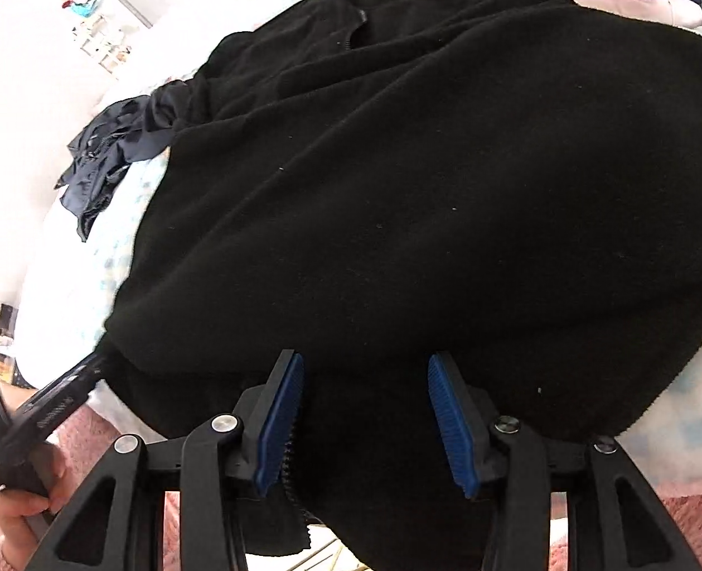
Comparing the point at (438,510) with the navy garment near (113,158), the nearer to the camera is the point at (438,510).
Of the two, the point at (471,435) and the jacket near (448,158), the one nearest the camera is the point at (471,435).
Measured point to point, the point at (219,201) and the navy garment near (113,158) are 434 millimeters apart.
The Euclidean distance from the point at (122,457) to the point at (344,271) measures 104 millimeters.
The scene depth at the point at (344,271) is 137 millimeters.
The direct distance between the point at (293,398) and the point at (471,435) works out to 55 millimeters.
